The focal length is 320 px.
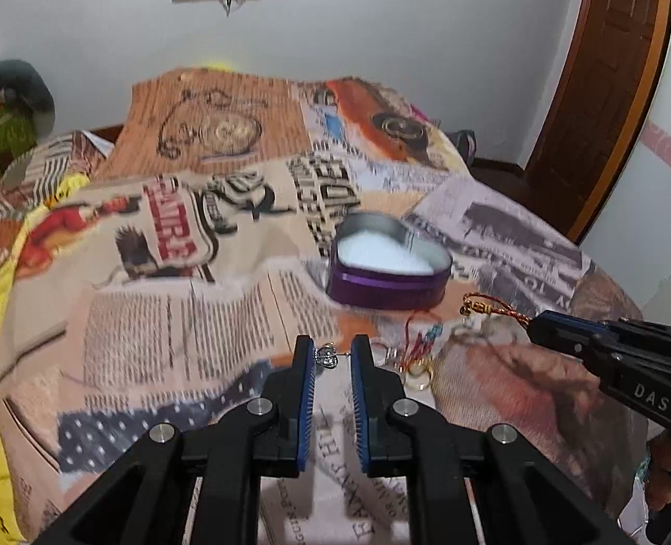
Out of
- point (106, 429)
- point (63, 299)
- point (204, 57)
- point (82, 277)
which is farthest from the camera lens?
point (204, 57)

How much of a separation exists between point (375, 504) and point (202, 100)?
28.67 inches

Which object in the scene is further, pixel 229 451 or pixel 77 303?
pixel 77 303

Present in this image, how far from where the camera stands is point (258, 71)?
49.36 inches

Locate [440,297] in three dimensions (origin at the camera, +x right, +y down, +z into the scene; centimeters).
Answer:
(8.5, 2.0, 25.1)

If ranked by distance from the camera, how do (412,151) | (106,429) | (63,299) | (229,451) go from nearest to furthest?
(229,451)
(106,429)
(63,299)
(412,151)

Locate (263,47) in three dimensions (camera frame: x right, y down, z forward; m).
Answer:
(-0.327, -1.021, 1.174)

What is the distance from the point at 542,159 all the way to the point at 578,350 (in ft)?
7.314

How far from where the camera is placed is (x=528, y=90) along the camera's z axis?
5.192 ft

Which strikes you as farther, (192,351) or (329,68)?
(329,68)

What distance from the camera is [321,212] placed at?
33.7cm

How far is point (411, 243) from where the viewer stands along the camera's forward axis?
27.7 centimetres

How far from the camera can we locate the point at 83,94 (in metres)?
0.999

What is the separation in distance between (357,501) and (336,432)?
1.67 inches

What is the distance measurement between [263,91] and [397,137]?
35.5 centimetres

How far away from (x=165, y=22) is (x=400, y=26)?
1.112 meters

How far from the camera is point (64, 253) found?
23.2 centimetres

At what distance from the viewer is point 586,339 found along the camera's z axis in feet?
0.444

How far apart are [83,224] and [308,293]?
25.8cm

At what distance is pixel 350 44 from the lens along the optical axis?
125.1 centimetres

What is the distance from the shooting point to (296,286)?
241 mm

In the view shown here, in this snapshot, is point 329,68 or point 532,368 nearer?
point 532,368

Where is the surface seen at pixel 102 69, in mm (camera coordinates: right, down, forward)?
(-1082, -935, 961)
